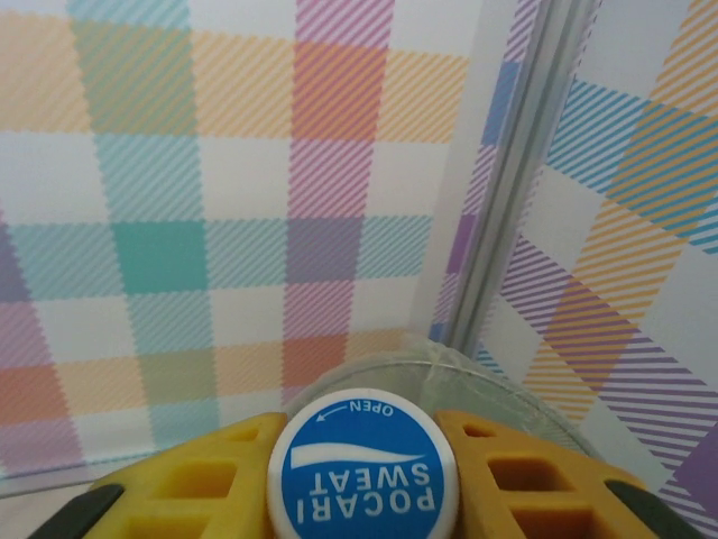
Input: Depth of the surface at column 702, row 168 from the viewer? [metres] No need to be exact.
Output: 0.33 metres.
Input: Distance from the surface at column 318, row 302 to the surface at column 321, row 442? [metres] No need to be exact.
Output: 0.49 metres.
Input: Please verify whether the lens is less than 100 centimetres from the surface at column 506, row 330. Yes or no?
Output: Yes.
